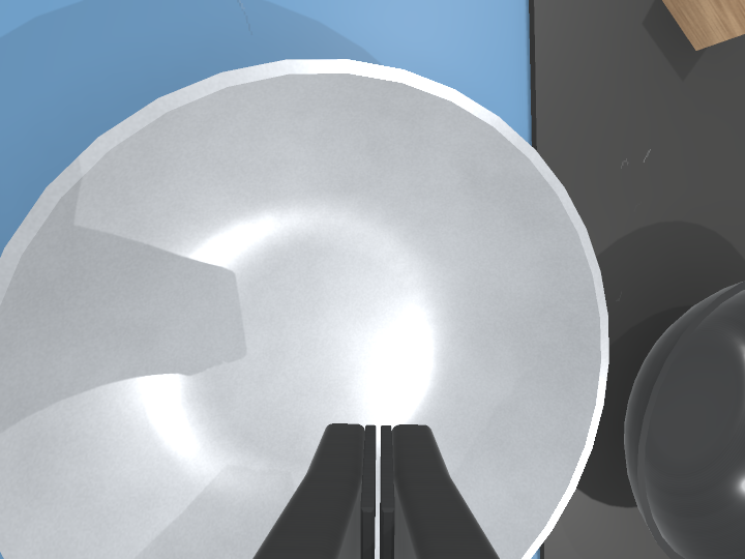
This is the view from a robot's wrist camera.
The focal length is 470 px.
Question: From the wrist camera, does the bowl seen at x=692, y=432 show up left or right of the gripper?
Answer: Right

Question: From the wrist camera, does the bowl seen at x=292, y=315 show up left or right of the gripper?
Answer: Left

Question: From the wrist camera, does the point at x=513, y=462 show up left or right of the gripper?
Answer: Right

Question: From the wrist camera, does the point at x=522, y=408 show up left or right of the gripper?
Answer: Right

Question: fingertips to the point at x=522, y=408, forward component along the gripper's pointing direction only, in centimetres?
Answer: About 4.7 cm

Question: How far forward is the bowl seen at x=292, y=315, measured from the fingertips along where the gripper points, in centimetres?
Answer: About 4.1 cm

